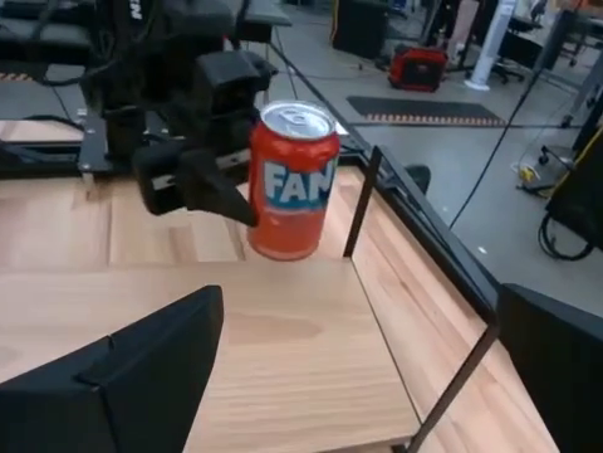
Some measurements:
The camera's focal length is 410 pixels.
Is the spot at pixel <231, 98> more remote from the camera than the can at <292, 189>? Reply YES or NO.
YES
